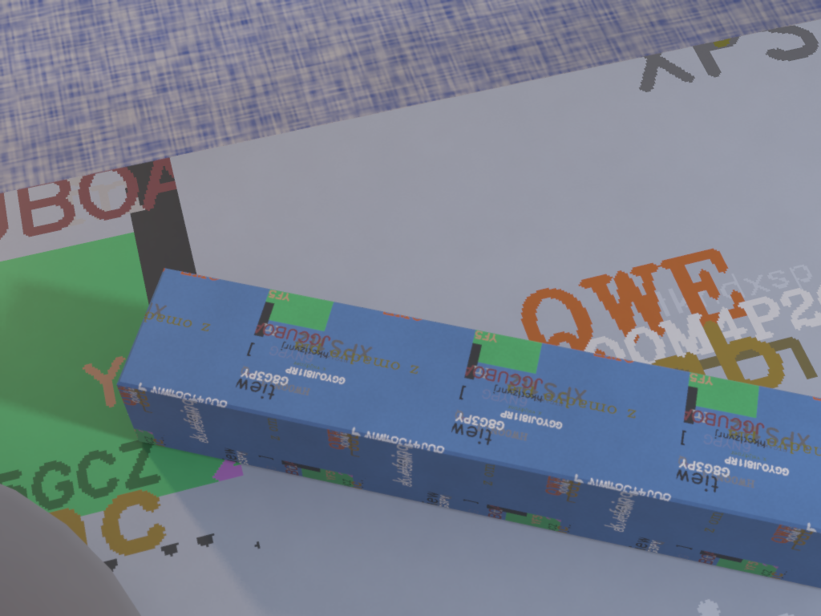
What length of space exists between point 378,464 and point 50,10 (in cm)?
120.6

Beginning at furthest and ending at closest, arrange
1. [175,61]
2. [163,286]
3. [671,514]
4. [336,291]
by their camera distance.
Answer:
[175,61], [336,291], [163,286], [671,514]

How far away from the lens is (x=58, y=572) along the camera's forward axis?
1.109 feet

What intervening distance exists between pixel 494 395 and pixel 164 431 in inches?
3.87

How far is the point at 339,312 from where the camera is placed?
0.362 metres

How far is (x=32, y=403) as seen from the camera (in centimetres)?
38.7

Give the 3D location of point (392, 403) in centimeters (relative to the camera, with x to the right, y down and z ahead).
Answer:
(-0.5, 2.6, 34.6)

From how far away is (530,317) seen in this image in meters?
0.404

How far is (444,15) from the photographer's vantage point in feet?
4.670

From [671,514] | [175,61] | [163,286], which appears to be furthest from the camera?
[175,61]

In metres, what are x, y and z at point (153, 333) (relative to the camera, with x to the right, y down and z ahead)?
(-0.073, 0.007, 0.358)

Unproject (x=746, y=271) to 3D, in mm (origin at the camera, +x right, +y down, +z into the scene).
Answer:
(111, -12, 414)

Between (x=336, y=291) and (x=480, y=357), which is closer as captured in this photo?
(x=480, y=357)

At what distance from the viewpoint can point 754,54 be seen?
1.530 feet

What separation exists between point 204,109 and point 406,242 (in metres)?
0.971

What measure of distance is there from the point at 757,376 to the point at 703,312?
27 mm

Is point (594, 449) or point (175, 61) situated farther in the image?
point (175, 61)

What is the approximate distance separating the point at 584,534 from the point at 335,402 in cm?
8.2

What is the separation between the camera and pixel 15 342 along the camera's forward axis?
1.307ft

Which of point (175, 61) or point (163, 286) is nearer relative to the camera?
point (163, 286)

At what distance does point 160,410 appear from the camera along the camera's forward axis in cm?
35.7

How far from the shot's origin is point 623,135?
1.460ft

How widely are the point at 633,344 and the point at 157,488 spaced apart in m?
0.154
